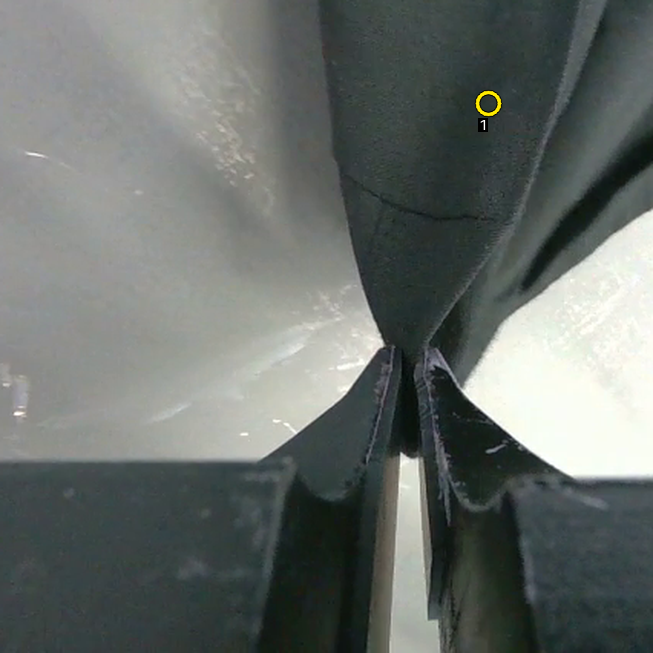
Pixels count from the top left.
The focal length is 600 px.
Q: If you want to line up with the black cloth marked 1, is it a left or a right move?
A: right
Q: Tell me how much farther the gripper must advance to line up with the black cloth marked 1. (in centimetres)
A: 5.9
